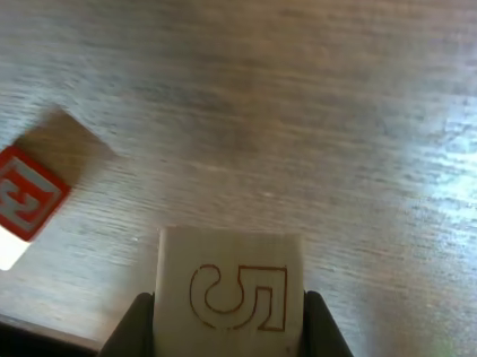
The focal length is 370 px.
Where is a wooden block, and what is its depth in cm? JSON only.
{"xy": [228, 293], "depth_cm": 7.2}
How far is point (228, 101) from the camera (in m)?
0.107
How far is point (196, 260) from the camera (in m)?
0.075
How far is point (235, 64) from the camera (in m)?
0.100
